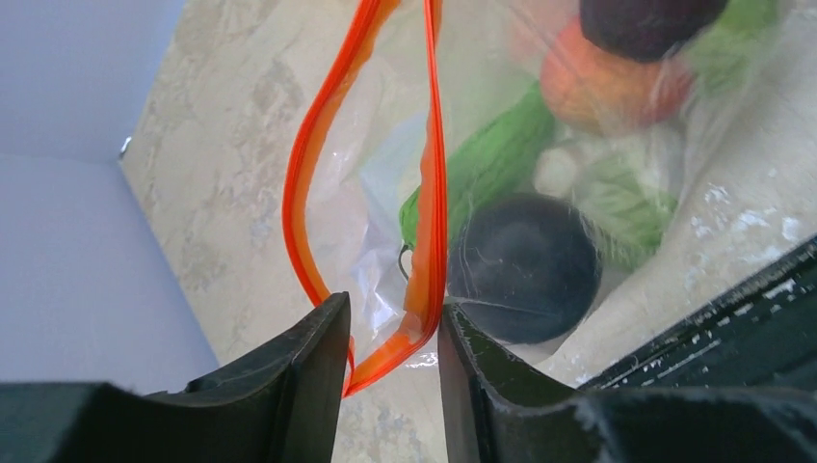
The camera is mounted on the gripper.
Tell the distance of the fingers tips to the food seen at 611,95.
244 mm.
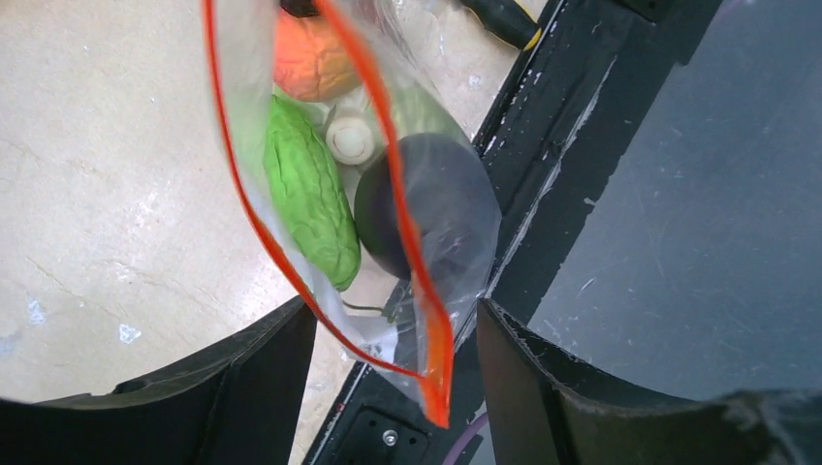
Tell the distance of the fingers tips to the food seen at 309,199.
101 mm.
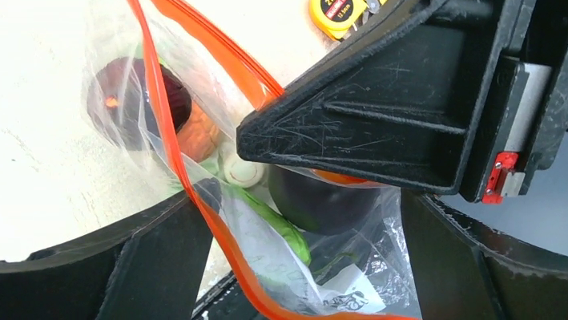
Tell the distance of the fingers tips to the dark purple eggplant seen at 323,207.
62 mm.
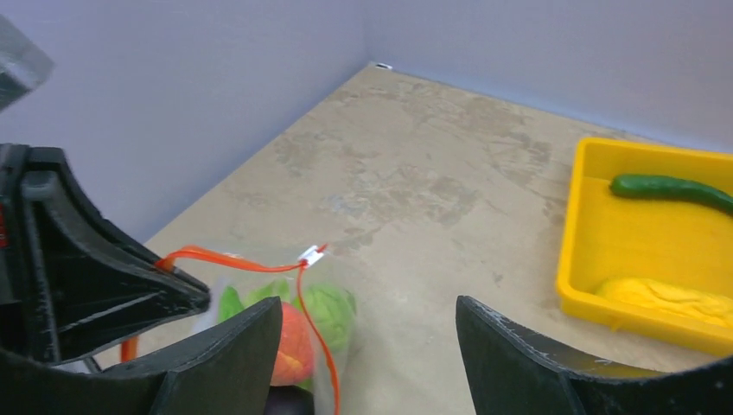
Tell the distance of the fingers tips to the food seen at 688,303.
367 mm.
